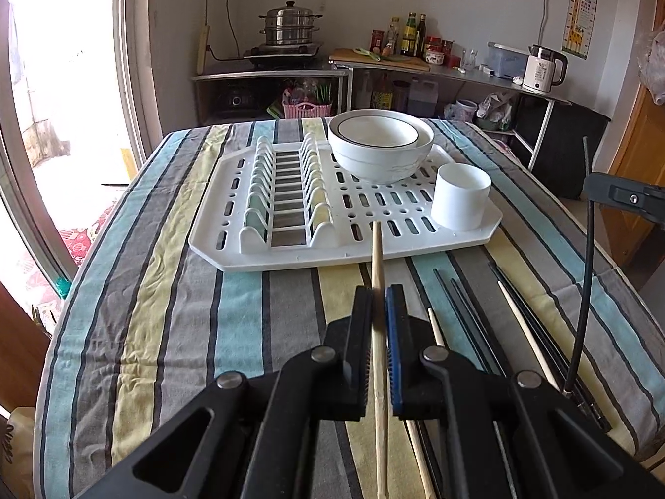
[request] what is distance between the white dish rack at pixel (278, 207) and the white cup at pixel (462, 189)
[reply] About 22 cm, straight-line.
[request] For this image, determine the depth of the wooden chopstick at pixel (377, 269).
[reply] Close to 14 cm.
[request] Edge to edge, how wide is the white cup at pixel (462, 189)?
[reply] Somewhere near 6 cm.
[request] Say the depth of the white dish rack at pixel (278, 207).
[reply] About 37 cm.
